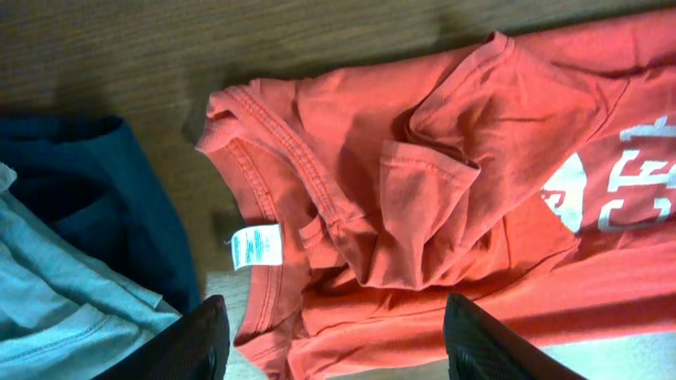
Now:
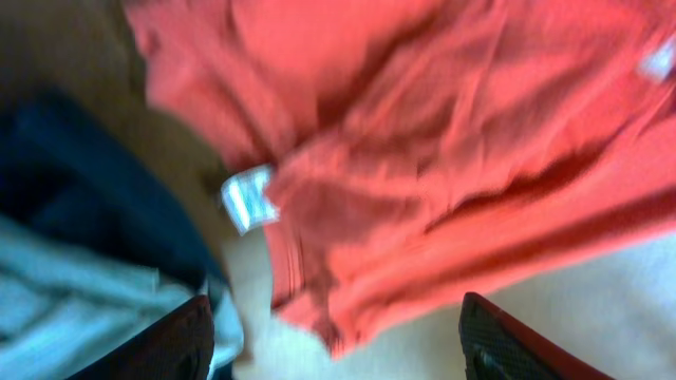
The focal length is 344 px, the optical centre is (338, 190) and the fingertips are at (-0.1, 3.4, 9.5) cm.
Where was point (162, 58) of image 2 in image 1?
[224, 123]
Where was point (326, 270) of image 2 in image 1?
[298, 318]
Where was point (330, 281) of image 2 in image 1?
[297, 328]
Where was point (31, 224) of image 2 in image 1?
[55, 228]
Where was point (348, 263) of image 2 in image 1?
[319, 317]
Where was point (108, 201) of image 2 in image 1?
[134, 222]
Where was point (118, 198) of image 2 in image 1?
[145, 223]
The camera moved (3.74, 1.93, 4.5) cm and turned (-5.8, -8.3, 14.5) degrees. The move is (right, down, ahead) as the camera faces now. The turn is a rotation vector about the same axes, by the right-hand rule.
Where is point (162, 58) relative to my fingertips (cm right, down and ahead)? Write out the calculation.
Match in image 1: (224, 123)
Lens distortion: small
Without the rotation = (224, 123) rotated by (5.8, 8.3, -14.5) degrees = (258, 114)
Parallax in x = 258 - 162 = 96 px
Pixels from centre = 258 - 338 = -80 px
Depth = (focal length × move right - pixels from centre × move ahead) / parallax = (344 × 3.74 - (-80) × 4.5) / 96 = (1286.56 - (-360)) / 96 = 1646.56 / 96 = 17.2 cm
Right of the camera = (x - centre x) × depth / focal length = (162 - 338) × 17.2 / 344 = -8.8 cm
Down from the camera = (y - centre y) × depth / focal length = (58 - 190) × 17.2 / 344 = -6.6 cm
From the fingertips = (right, down, depth) - fingertips = (-8.8, -6.6, 17.2) - (-0.1, 3.4, 9.5) = (-8.7, -10.0, 7.7) cm
Between the fingers? no
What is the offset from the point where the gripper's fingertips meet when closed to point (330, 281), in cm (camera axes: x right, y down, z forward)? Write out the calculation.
Match in image 1: (297, 328)
Lens distortion: small
Without the rotation = (297, 328) rotated by (5.8, 8.3, -14.5) degrees = (377, 289)
Parallax in x = 377 - 330 = 47 px
Pixels from centre = 377 - 338 = 39 px
Depth = (focal length × move right - pixels from centre × move ahead) / parallax = (344 × 3.74 - 39 × 4.5) / 47 = (1286.56 - 175.5) / 47 = 1111.06 / 47 = 23.6 cm
Right of the camera = (x - centre x) × depth / focal length = (330 - 338) × 23.6 / 344 = -0.5 cm
Down from the camera = (y - centre y) × depth / focal length = (281 - 190) × 23.6 / 344 = 6.2 cm
From the fingertips = (right, down, depth) - fingertips = (-0.5, 6.2, 23.6) - (-0.1, 3.4, 9.5) = (-0.4, 2.8, 14.1) cm
Between the fingers? no
